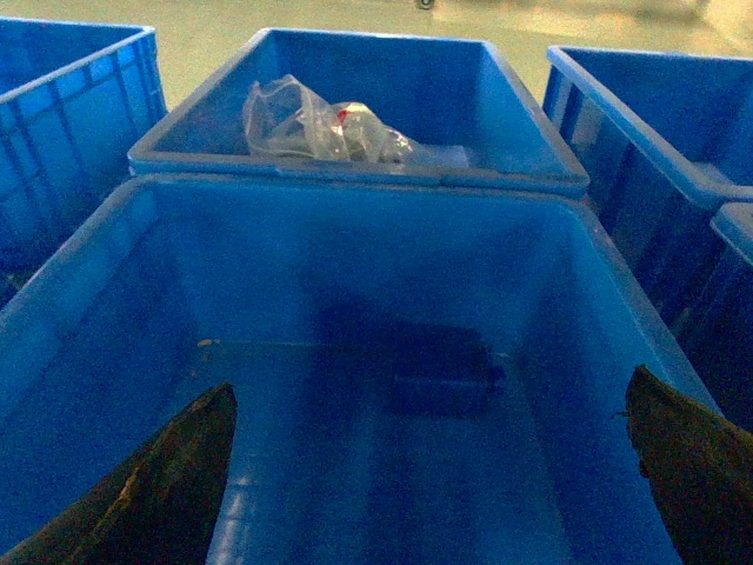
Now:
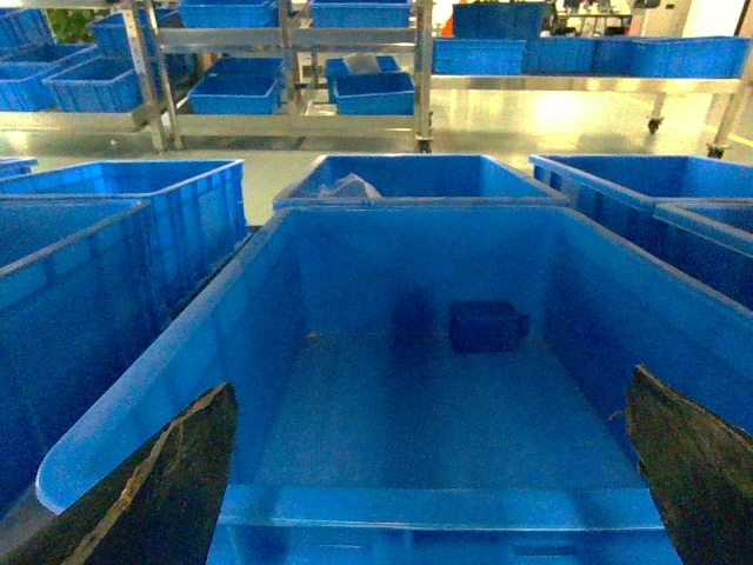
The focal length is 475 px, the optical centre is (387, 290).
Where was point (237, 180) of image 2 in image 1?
[145, 61]
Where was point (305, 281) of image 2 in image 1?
[185, 279]
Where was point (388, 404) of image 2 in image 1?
[282, 488]
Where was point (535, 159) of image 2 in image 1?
[554, 55]
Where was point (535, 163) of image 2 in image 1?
[553, 61]
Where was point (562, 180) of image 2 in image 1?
[584, 101]
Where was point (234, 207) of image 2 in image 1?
[144, 102]
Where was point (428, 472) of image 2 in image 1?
out of view
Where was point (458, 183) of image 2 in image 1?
[446, 81]
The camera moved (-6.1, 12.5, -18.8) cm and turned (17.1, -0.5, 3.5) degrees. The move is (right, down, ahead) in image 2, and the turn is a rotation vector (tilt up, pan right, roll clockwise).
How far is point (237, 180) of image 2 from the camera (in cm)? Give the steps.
Match in image 1: (145, 61)
Lens distortion: small
With the camera's turn undone = (145, 61) rotated by (-17.1, 0.5, -3.5) degrees = (162, 232)
Disparity in x = 162 - 237 = -75 px
Pixels from centre = 162 - 387 = -225 px
Depth = (focal length * move right - pixels from centre * move ahead) / disparity = (475 * (-6.1) - (-225) * (-18.8)) / (-75) = (-2897.5 - 4230) / (-75) = -7127.5 / (-75) = 95.0 cm
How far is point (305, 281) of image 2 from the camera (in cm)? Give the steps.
Match in image 1: (185, 279)
Lens distortion: small
With the camera's turn undone = (185, 279) rotated by (-17.1, 0.5, -3.5) degrees = (186, 437)
Disparity in y = 437 - 281 = 156 px
Pixels from centre = 437 - 290 = 147 px
Depth = (focal length * move down - pixels from centre * move ahead) / disparity = (475 * 12.5 - 147 * (-18.8)) / 156 = (5937.5 - (-2763.6)) / 156 = 8701.1 / 156 = 55.8 cm
